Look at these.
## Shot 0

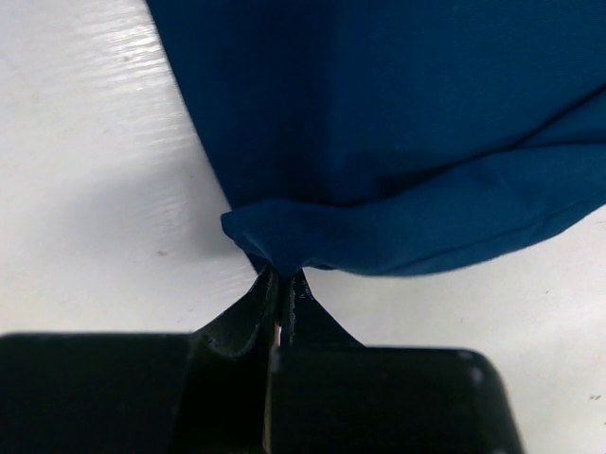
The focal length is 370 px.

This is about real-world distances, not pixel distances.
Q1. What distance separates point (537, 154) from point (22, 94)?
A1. roughly 0.213 m

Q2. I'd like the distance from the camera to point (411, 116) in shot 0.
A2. It's about 0.159 m away.

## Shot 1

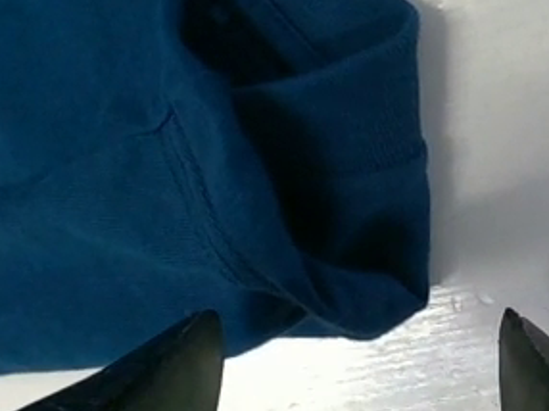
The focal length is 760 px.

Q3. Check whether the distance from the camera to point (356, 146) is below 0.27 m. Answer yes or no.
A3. Yes.

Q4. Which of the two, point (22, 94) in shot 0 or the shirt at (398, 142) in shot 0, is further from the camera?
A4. The shirt at (398, 142) in shot 0 is the more distant one.

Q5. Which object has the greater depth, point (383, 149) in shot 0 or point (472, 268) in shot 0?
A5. I'd go with point (472, 268) in shot 0.

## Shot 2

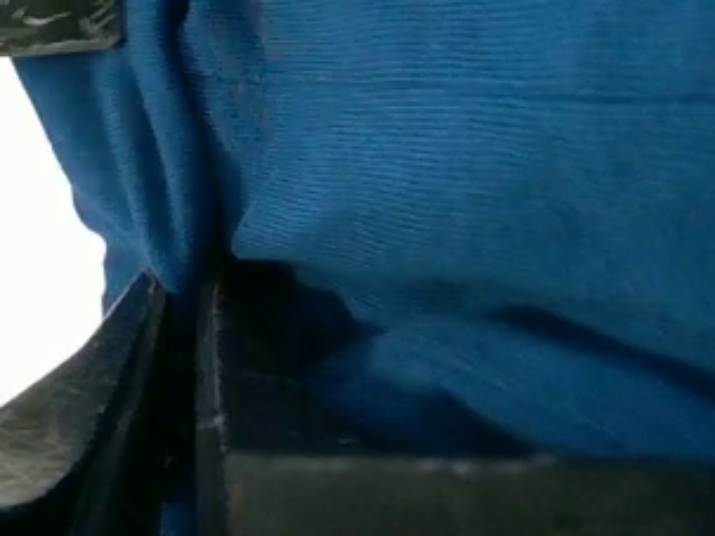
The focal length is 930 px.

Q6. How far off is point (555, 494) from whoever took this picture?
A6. It's 0.035 m away.

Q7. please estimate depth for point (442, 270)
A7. The camera is 0.090 m from point (442, 270).

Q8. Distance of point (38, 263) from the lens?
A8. 0.311 m, roughly.

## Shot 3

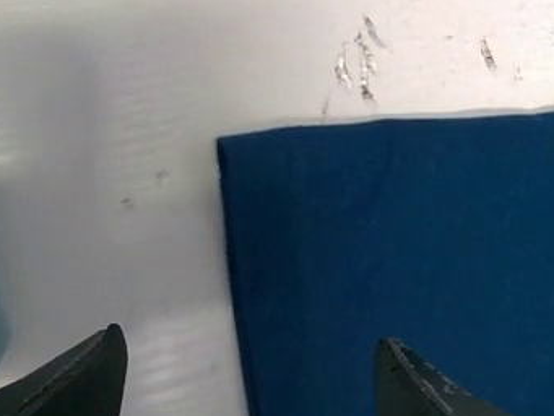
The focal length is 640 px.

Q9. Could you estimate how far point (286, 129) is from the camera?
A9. Around 0.199 m.

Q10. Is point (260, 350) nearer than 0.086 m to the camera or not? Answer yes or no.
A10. No.

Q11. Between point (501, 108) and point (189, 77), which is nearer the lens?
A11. Point (189, 77) is closer.

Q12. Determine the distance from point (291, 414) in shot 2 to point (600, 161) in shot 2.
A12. Around 0.037 m, point to point.

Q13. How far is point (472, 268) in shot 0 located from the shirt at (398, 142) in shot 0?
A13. About 0.086 m apart.

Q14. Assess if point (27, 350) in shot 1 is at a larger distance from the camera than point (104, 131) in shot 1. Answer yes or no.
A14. Yes.

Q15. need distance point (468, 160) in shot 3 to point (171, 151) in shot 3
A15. Estimated: 0.103 m.

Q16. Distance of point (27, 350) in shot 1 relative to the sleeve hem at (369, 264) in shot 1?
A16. About 0.103 m, straight-line.

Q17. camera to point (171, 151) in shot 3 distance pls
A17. I'd say 0.188 m.

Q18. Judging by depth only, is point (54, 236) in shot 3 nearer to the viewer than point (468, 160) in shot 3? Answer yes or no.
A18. Yes.

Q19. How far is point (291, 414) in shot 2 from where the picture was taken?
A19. 0.089 m or so.

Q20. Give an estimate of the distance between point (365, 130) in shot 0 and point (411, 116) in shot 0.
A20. Estimated: 0.021 m.

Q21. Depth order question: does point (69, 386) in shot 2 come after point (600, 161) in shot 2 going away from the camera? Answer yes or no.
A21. Yes.

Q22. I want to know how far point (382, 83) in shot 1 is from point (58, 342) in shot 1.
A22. About 0.115 m, straight-line.

